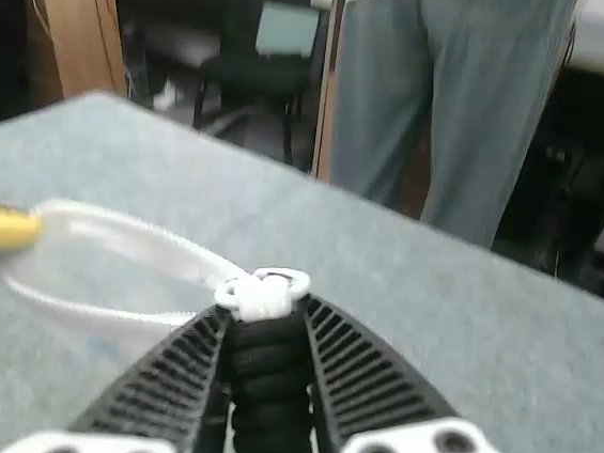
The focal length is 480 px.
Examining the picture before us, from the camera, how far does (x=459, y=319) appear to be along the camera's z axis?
17.08 inches

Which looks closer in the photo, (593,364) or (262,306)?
(262,306)

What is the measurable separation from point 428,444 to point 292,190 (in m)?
0.505

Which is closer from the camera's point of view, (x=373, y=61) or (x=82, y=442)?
(x=82, y=442)

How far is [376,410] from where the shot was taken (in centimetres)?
8.7

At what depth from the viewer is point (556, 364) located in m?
0.404

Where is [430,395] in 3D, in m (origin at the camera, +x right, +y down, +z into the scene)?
(0.023, 0.030, 0.088)

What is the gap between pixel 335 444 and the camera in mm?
81

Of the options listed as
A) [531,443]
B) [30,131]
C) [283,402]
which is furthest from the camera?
[30,131]

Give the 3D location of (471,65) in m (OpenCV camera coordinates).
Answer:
(0.263, -0.249, 0.747)

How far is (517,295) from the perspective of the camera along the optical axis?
1.522 ft

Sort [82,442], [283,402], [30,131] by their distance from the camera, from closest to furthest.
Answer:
[82,442]
[283,402]
[30,131]

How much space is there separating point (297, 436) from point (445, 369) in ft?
1.011

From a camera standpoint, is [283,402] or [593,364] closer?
[283,402]

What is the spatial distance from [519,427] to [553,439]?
0.077 ft

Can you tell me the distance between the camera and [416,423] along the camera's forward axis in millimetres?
82

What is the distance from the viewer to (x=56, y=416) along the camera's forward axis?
336 millimetres

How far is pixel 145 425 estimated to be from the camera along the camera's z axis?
3.22 inches

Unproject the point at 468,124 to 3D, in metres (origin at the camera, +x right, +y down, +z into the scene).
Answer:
(0.280, -0.172, 0.813)

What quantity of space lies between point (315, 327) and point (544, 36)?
2.374 ft

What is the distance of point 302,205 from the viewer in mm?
551

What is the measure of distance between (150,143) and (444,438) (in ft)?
2.025

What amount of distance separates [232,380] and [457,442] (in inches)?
2.12
